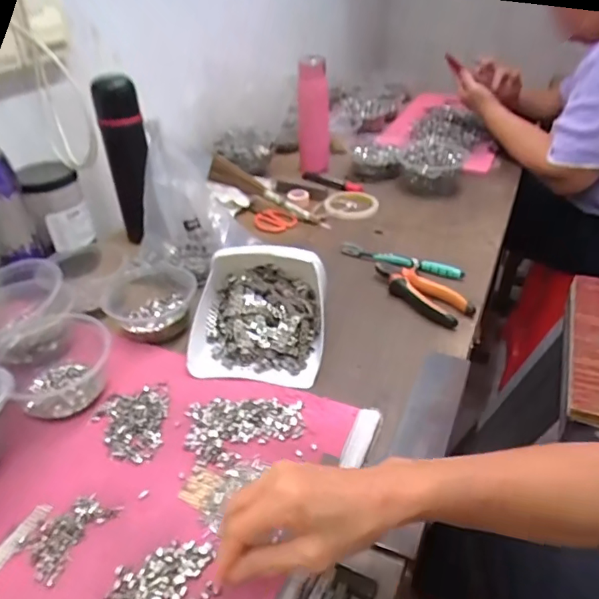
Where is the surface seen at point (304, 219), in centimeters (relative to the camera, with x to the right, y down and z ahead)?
(0.9, -13.8, 88.0)

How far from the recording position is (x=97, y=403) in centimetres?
52.7

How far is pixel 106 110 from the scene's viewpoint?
715 millimetres

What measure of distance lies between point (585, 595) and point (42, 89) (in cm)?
88.0

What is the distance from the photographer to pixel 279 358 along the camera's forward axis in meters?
0.575

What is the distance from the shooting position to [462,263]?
0.803 m

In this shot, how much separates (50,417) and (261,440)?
0.215 meters

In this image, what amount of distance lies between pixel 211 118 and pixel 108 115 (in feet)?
1.059

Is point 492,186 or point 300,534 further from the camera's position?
point 492,186

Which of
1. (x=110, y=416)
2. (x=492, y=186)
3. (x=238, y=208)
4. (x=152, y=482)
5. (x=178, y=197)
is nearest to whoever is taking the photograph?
(x=152, y=482)

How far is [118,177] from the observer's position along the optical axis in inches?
30.29

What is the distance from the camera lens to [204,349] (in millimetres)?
582

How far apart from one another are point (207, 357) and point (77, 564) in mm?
241

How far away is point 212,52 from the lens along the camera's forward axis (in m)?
0.925

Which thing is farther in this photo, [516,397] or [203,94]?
[203,94]

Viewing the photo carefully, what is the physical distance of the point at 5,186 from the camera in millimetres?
634

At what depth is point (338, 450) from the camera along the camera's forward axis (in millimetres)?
476

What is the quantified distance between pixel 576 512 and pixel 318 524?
0.181 m

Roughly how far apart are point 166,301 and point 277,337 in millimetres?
180

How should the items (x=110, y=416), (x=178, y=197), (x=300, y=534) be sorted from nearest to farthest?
(x=300, y=534) < (x=110, y=416) < (x=178, y=197)

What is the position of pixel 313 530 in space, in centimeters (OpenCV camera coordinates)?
(0.9, 14.4, 31.6)

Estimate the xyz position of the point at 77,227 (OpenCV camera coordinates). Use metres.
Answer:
(-0.318, -0.104, 0.725)

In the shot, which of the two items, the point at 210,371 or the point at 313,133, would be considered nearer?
the point at 210,371
